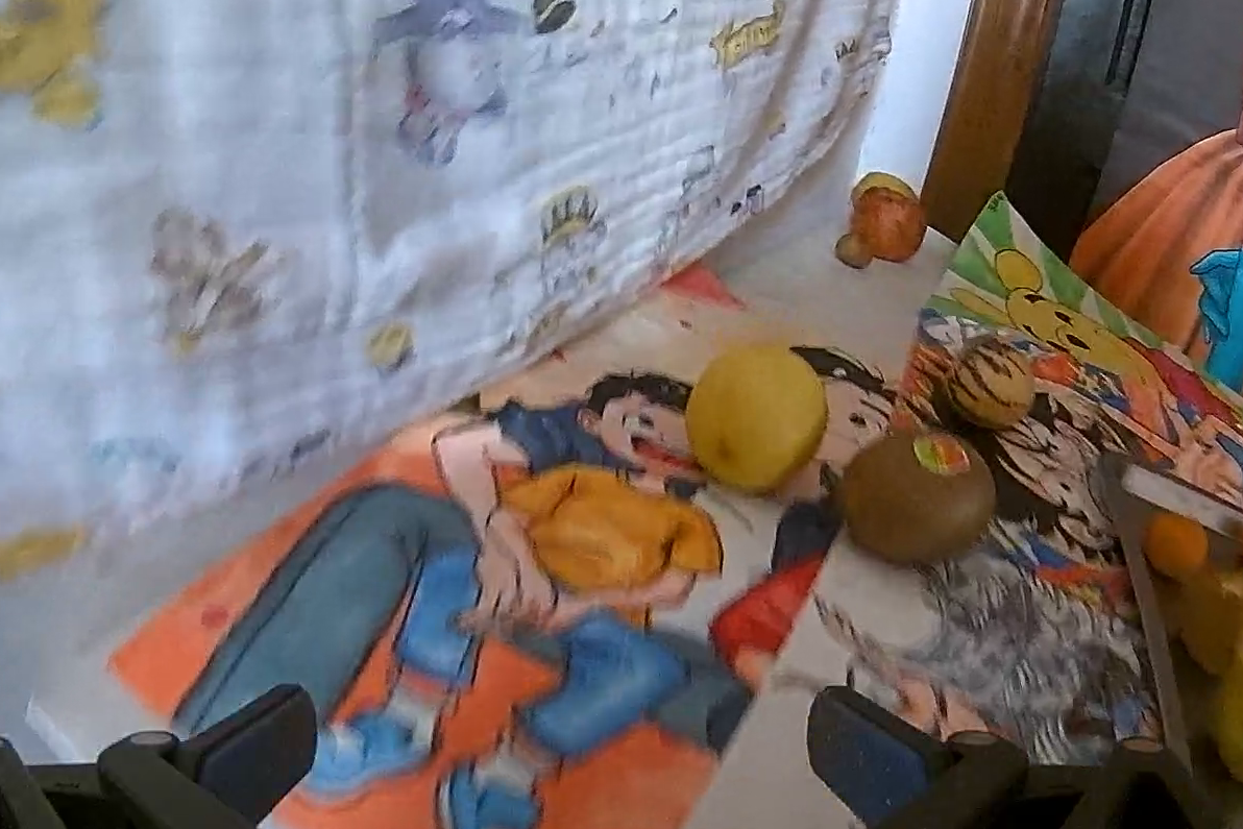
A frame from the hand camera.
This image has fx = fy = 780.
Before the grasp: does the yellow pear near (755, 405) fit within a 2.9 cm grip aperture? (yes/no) No.
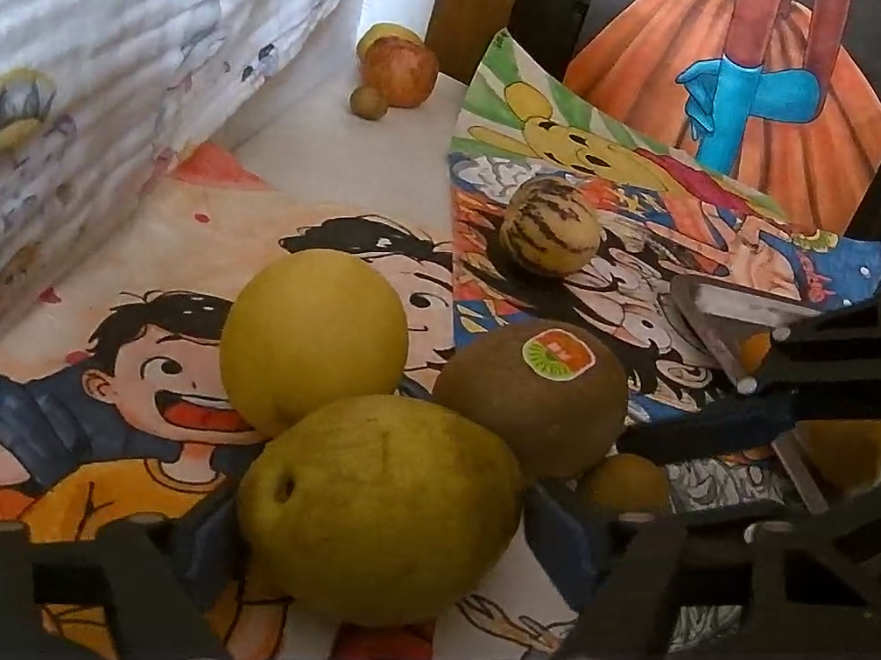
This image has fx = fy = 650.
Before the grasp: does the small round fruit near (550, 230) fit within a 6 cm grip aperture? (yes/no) Yes.
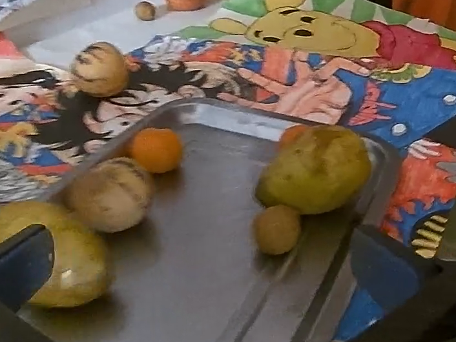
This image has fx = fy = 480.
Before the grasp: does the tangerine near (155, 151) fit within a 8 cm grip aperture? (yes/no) Yes.
